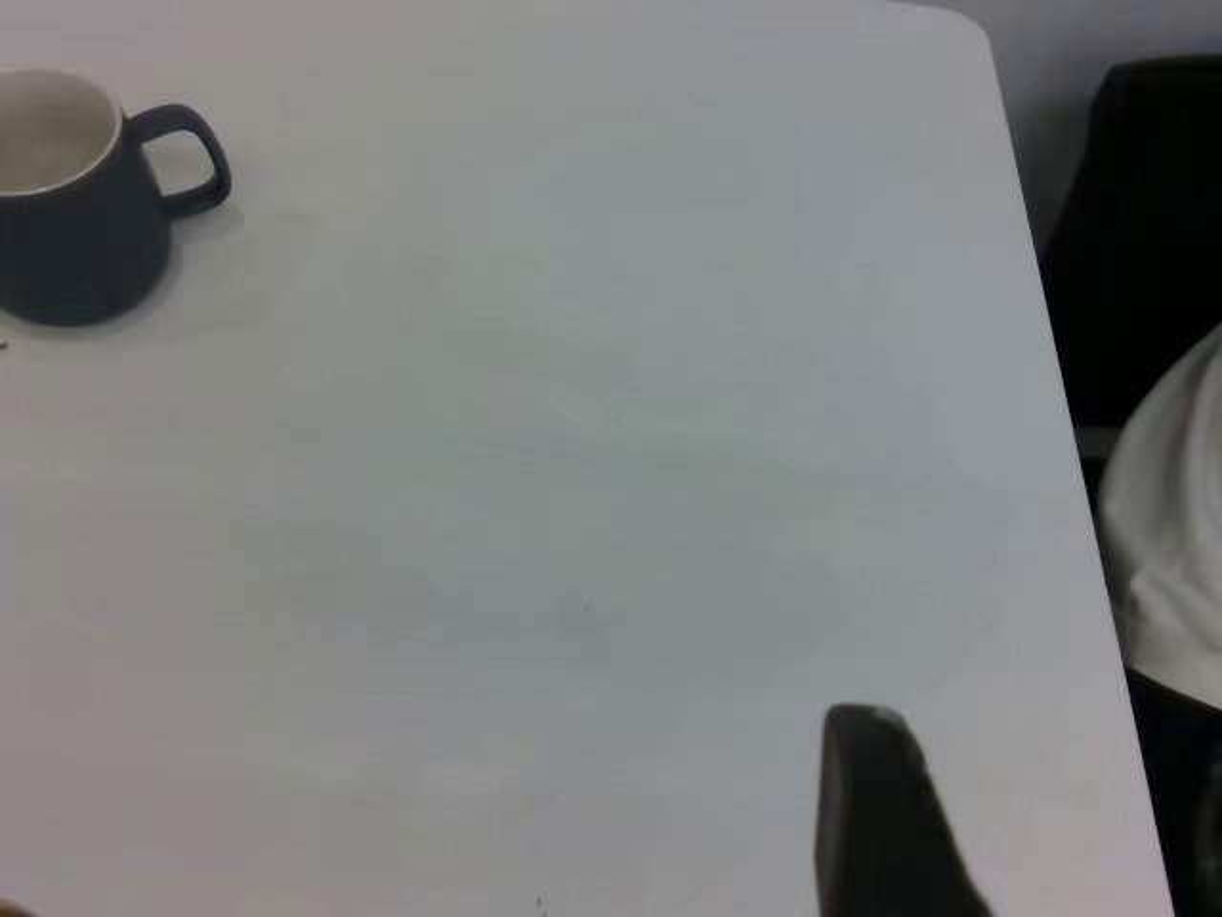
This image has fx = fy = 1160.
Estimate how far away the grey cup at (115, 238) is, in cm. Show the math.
Actual size ≈ 10.0 cm
Opposite edges: (115, 100), (115, 316)
Apparent size = 316 - 100 = 216 px
Depth = focal length * actual size / apparent size = 1160 * 10.0 / 216 = 53.7 cm
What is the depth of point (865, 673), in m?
0.499
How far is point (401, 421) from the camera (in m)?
0.544
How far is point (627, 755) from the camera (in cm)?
47.2
